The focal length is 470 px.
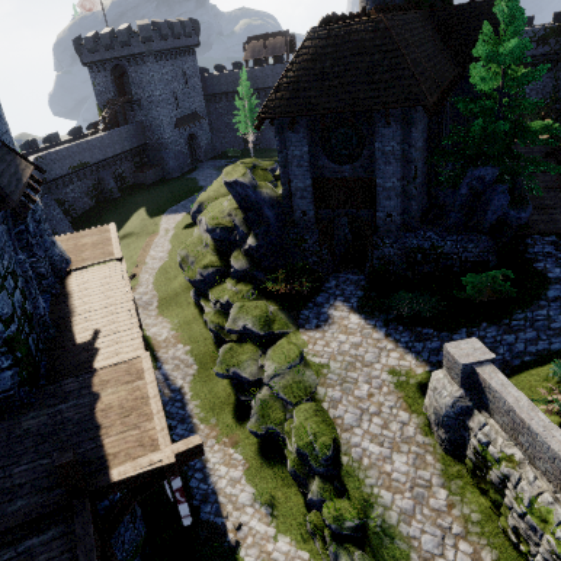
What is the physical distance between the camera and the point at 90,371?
12220mm

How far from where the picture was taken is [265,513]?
1485 centimetres

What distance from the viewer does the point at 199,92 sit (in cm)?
5952

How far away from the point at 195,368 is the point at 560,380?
14070 millimetres

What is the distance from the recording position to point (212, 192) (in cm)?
3005

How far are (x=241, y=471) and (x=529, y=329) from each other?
10.6m

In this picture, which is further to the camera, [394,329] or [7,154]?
[394,329]

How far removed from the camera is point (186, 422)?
18.7 metres

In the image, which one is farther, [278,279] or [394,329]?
[278,279]

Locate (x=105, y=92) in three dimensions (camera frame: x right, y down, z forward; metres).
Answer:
(-21.72, -23.30, 54.45)

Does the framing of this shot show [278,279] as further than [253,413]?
Yes

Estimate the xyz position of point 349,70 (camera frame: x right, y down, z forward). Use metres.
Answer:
(2.69, -8.45, 18.65)

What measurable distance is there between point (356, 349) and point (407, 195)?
6780 mm

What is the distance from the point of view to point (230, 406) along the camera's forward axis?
19.2m

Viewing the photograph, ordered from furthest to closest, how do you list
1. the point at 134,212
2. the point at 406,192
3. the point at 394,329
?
the point at 134,212, the point at 406,192, the point at 394,329

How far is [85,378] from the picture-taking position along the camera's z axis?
473 inches

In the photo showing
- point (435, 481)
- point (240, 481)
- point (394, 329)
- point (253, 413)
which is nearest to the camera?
point (435, 481)

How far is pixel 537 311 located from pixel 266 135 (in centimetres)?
5267

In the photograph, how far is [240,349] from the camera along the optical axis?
1937 centimetres

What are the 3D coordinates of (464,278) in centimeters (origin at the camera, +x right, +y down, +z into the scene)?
(665, -13, 1794)

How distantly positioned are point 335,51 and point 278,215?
24.7ft

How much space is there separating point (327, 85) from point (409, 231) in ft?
23.1

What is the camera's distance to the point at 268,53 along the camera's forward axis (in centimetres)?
5896
